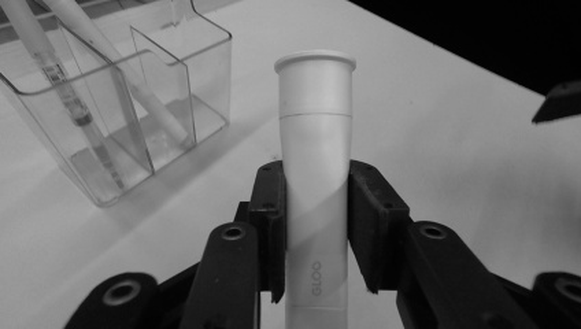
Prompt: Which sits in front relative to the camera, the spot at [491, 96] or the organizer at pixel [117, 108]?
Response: The organizer at pixel [117, 108].

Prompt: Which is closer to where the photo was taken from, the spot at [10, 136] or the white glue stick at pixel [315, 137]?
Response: The white glue stick at pixel [315, 137].

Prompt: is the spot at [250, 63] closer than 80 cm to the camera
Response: Yes.

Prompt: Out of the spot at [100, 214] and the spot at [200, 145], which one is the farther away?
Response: The spot at [200, 145].

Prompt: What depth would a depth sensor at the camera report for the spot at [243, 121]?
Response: About 28.1 cm.

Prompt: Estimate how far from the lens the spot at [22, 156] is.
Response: About 22.3 cm.

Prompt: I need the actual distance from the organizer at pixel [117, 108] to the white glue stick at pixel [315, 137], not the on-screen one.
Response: About 13.9 cm.

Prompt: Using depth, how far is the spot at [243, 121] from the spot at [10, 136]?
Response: About 18.4 cm.

